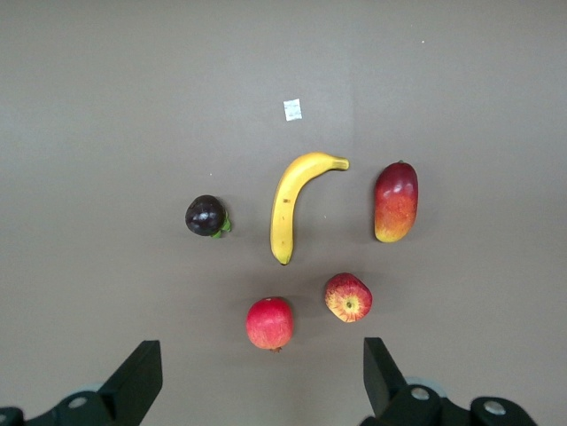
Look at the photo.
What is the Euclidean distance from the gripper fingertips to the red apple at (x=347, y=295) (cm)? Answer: Around 36.6 cm
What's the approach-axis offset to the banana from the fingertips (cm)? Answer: Around 35.4 cm
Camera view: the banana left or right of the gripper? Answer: Right
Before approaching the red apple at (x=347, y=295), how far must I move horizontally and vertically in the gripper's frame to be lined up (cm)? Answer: Right 10.1 cm, then down 8.4 cm
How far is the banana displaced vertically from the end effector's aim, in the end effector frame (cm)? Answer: Up 10.9 cm
